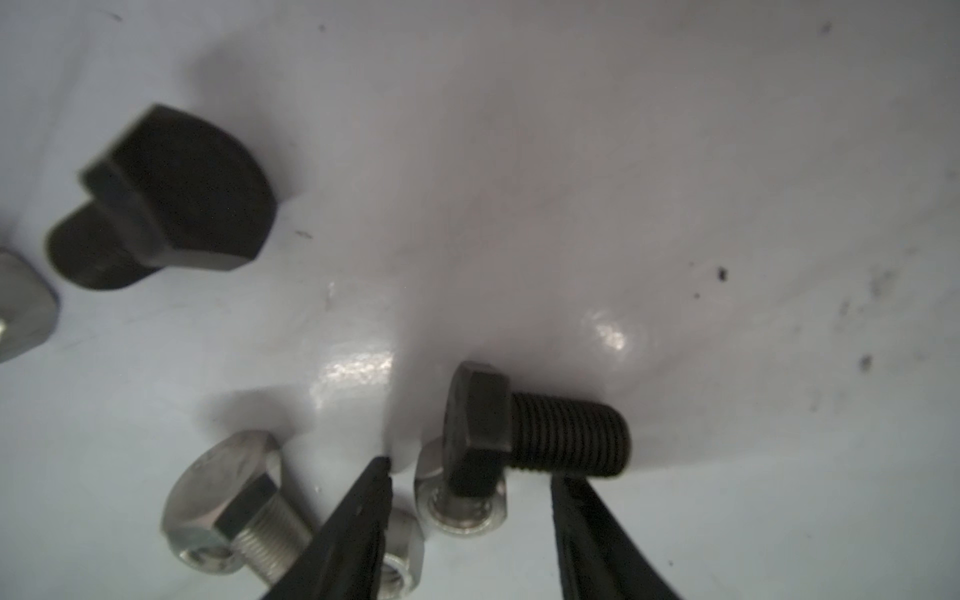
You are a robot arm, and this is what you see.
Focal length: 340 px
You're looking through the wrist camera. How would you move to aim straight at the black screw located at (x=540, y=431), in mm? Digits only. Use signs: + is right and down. [14, -33]
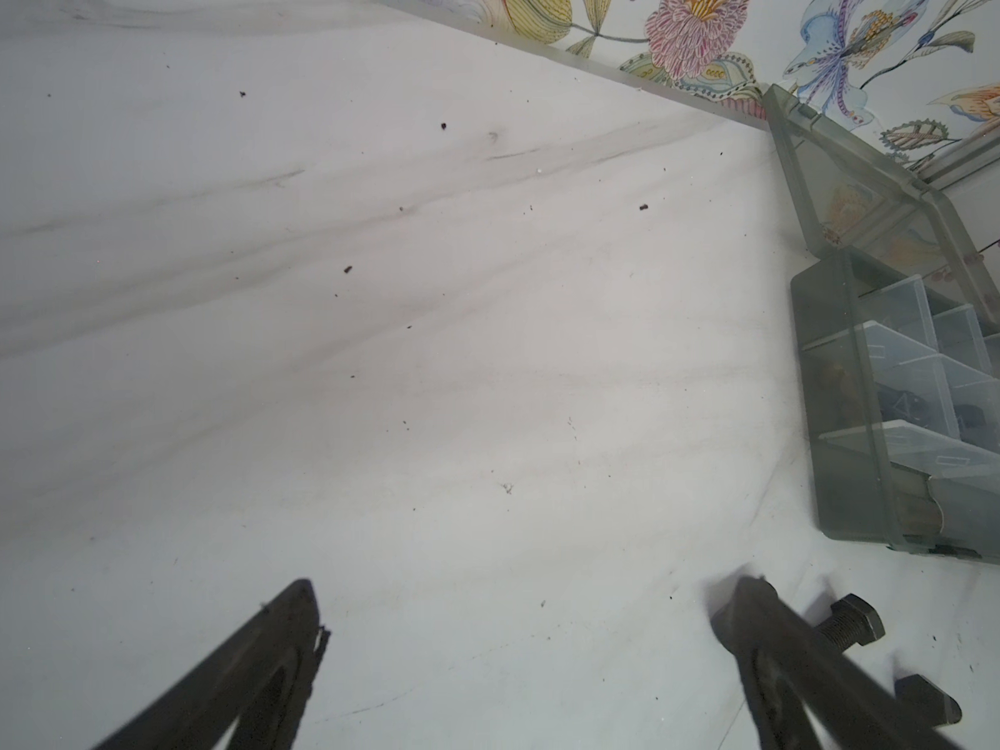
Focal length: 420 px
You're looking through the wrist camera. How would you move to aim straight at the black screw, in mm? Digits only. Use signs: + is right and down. [190, 149]
